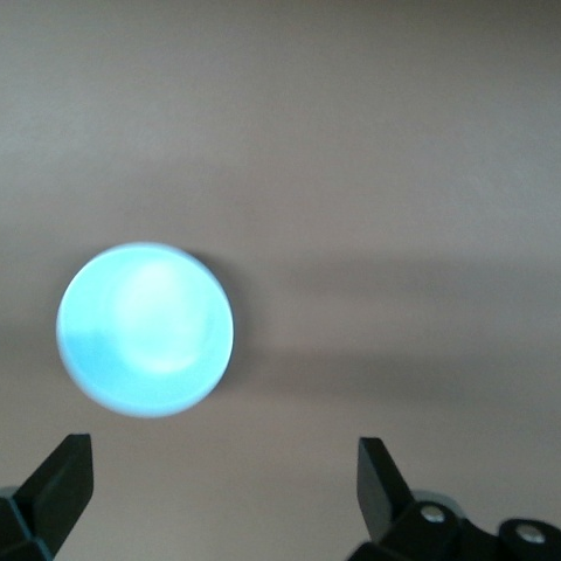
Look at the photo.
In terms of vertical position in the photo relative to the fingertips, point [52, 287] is further up.
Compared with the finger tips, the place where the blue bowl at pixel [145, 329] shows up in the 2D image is higher.
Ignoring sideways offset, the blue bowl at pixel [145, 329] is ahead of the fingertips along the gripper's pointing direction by 18.0 centimeters.
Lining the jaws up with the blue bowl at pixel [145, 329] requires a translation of 7.3 centimeters to the left and 0.4 centimeters up.
